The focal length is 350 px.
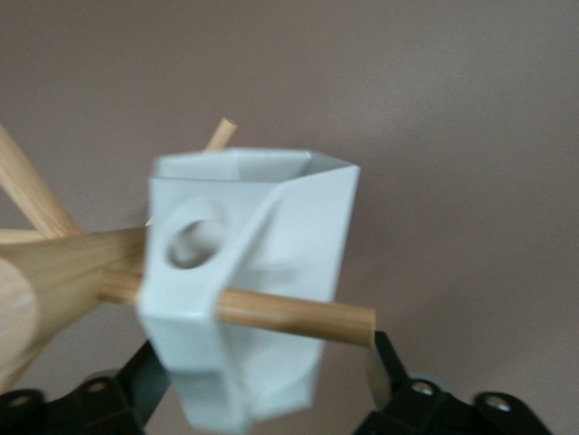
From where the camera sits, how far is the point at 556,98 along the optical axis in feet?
1.359

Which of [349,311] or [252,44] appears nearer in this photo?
[349,311]

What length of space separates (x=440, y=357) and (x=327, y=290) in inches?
12.98

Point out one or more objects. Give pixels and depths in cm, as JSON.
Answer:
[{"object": "peg", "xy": [298, 313], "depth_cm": 8.9}, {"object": "cup", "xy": [289, 227], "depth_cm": 12.3}]

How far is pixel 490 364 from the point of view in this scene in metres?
0.409

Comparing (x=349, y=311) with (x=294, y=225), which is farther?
(x=294, y=225)

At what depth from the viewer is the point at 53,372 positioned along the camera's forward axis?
34.1cm

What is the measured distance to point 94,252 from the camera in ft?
0.340

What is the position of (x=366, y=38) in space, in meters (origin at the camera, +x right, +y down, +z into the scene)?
(0.081, -0.199, 0.379)

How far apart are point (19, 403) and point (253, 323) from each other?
0.070 metres

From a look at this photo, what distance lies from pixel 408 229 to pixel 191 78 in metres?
0.281

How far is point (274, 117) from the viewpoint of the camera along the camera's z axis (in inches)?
14.44

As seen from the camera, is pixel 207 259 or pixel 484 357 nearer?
pixel 207 259

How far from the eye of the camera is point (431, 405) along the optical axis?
9.9 cm

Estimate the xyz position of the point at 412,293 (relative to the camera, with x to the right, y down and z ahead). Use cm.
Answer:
(13.4, 8.0, 39.3)

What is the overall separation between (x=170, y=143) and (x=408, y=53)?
0.904 ft

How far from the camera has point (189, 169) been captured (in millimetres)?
152

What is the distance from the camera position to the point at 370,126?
382 mm
